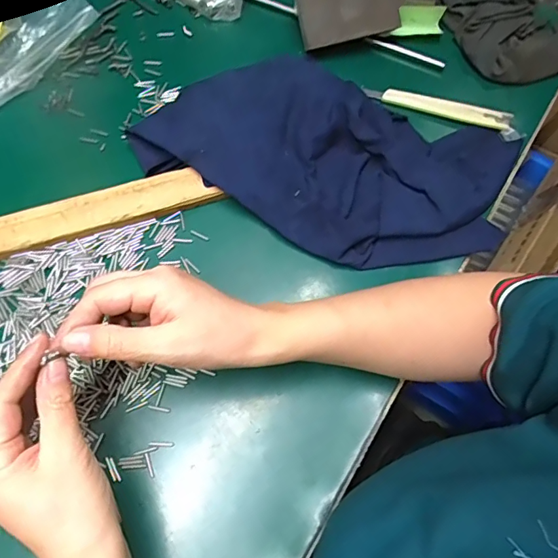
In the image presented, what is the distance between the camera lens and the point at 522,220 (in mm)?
737

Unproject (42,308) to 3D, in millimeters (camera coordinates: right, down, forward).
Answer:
(-189, 24, 372)

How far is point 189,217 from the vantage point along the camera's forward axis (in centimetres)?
41.1

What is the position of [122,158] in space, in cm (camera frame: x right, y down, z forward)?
(-14.6, -11.2, 43.5)

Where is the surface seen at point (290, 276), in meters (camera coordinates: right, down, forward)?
(0.010, -0.003, 0.399)

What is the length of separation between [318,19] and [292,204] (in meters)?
0.206

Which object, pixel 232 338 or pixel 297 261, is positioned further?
pixel 297 261

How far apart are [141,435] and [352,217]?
9.47 inches

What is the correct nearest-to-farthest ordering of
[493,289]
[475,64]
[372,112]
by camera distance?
[493,289]
[372,112]
[475,64]

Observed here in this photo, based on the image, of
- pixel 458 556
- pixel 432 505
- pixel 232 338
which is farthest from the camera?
pixel 232 338

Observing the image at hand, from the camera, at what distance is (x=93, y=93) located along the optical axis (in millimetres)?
458

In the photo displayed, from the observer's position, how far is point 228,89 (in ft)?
1.380

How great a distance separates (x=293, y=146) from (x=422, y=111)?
0.144m

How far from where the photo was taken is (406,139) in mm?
440

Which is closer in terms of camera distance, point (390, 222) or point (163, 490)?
point (163, 490)

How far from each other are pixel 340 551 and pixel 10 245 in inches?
13.21

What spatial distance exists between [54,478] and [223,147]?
0.278 m

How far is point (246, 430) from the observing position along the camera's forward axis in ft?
1.141

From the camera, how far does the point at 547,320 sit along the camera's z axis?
0.882 feet

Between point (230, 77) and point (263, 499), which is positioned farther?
point (230, 77)

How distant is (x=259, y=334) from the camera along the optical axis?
0.973 feet

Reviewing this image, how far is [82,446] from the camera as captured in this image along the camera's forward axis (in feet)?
0.865

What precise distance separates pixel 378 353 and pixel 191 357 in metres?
0.127
